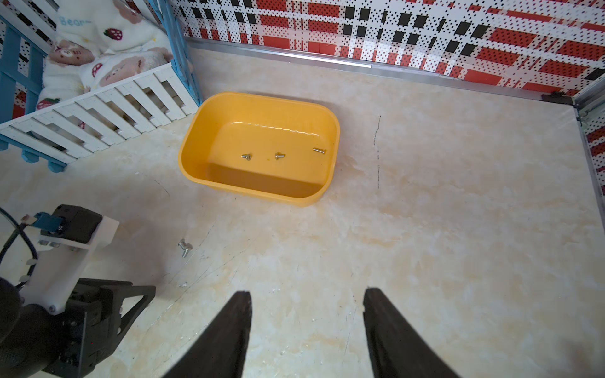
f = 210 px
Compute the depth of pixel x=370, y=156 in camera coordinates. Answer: 39.6 cm
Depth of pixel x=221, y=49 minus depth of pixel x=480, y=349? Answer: 25.4 cm
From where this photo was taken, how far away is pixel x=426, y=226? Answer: 34.6 cm
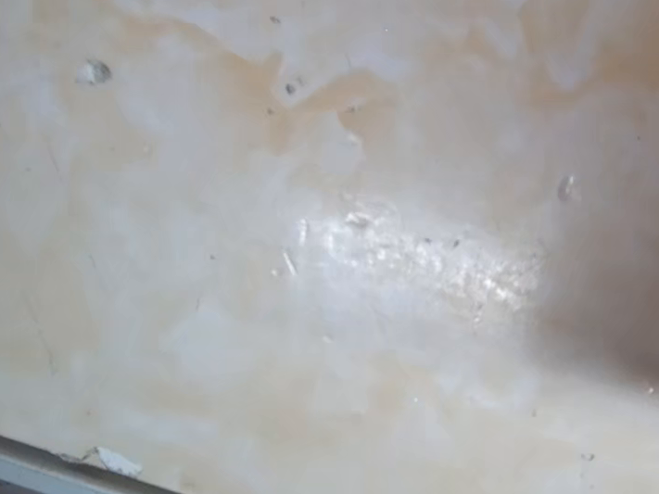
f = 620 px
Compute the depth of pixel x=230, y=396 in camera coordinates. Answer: 18.4 cm
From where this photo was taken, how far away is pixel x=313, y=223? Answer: 15.8 cm
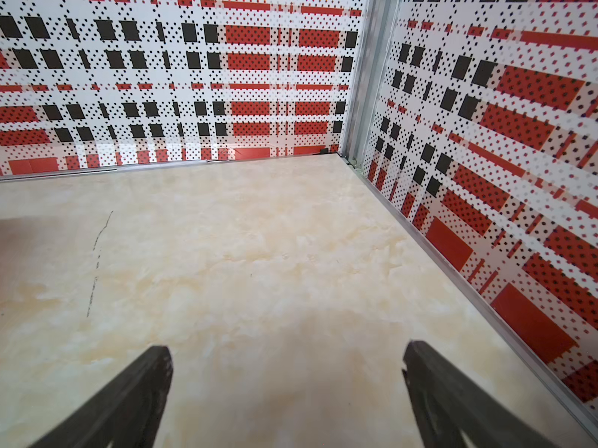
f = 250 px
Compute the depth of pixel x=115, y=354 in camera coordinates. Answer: 19.4 cm
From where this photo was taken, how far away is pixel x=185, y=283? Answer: 25.1 cm
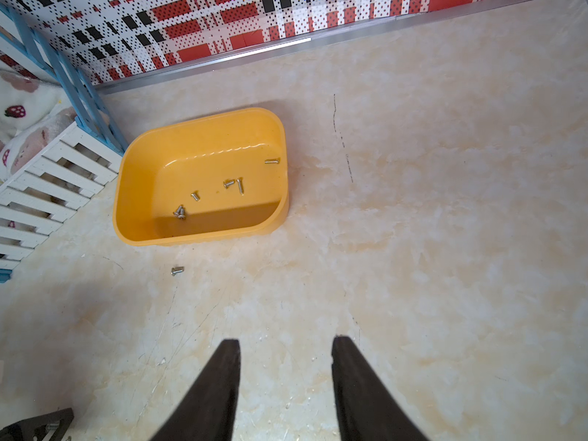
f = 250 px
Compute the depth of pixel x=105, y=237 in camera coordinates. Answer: 39.5 cm
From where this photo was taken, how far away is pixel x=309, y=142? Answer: 38.2 cm
